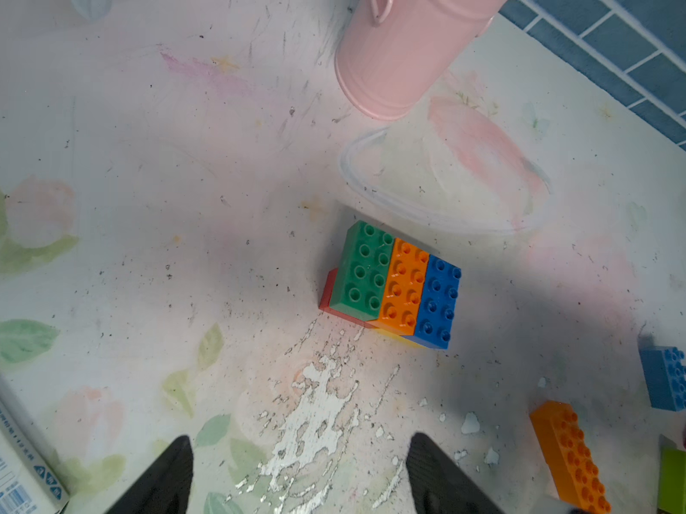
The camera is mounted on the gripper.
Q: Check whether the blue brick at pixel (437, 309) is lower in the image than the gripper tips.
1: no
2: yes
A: 1
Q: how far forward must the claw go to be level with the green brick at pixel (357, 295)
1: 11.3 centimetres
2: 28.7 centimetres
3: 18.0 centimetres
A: 1
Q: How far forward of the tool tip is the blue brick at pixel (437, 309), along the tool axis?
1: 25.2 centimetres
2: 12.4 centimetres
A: 2
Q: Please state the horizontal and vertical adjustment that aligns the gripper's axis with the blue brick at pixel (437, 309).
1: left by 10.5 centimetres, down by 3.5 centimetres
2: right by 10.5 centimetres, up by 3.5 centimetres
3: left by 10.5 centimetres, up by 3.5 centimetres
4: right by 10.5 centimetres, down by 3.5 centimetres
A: 4
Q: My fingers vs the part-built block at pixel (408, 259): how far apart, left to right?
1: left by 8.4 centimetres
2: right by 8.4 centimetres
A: 2
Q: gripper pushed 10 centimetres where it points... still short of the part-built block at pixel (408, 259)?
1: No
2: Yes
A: 2
